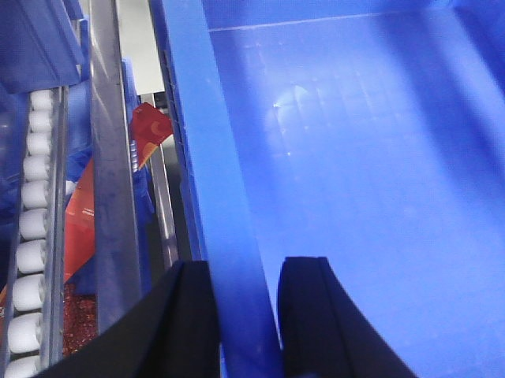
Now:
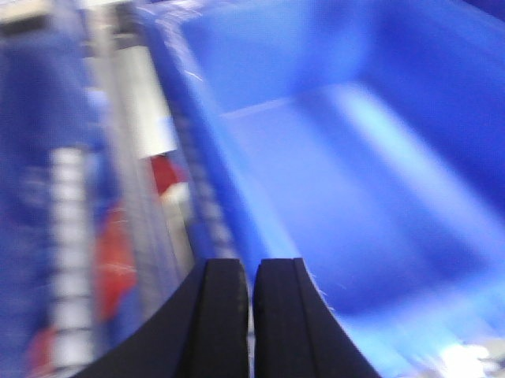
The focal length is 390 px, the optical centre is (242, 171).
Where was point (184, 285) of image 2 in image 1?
on the gripper
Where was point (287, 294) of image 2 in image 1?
on the gripper
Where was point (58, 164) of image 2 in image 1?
[34, 111]
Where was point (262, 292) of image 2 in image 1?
on the gripper
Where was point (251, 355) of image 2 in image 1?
on the gripper
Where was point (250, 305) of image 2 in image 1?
on the gripper
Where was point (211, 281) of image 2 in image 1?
on the gripper
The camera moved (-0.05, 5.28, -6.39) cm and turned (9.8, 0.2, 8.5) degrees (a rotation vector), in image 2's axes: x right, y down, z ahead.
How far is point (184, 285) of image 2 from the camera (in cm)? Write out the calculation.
Match in image 1: it moves with the camera, so can't triangulate
Estimated depth ≈ 9.7 cm
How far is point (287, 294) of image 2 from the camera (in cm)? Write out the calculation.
Match in image 1: it moves with the camera, so can't triangulate
Estimated depth ≈ 9.3 cm
